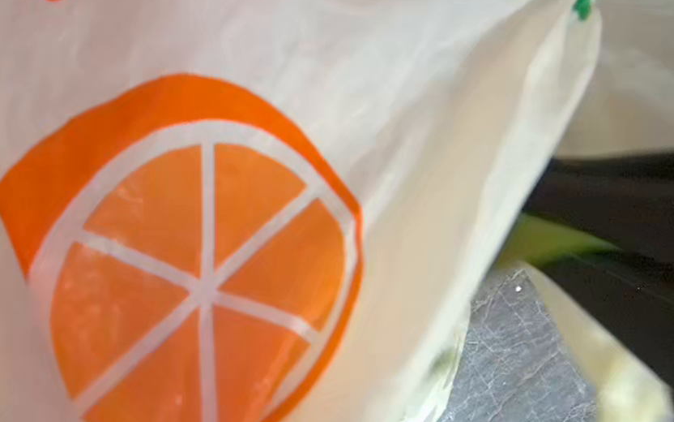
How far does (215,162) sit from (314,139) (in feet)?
0.052

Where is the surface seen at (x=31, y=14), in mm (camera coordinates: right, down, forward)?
(-59, -37, 96)

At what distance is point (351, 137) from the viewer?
0.090 metres

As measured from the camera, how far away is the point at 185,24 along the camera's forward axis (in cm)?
9.0

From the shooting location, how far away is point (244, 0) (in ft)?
0.306

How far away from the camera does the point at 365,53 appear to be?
0.312 feet

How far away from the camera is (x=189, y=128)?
8.3cm

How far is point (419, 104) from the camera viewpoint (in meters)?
0.096

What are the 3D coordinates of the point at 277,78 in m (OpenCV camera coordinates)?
(-0.010, -0.020, 0.089)

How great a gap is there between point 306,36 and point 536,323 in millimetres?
291

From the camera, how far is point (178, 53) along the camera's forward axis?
0.088 m

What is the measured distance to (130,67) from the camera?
0.087m

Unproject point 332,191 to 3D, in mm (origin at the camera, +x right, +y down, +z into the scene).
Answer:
(-2, -3, 87)

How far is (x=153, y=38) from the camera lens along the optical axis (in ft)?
0.290
